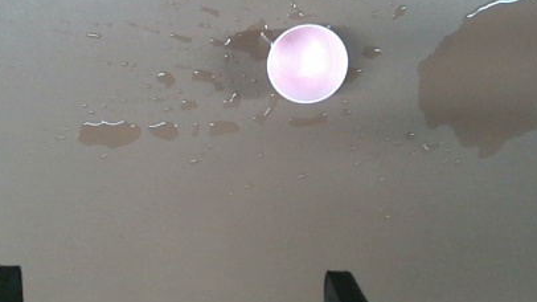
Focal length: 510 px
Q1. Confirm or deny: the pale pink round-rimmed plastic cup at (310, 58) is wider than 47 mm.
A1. yes

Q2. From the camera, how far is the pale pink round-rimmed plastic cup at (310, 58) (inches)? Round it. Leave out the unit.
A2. 21

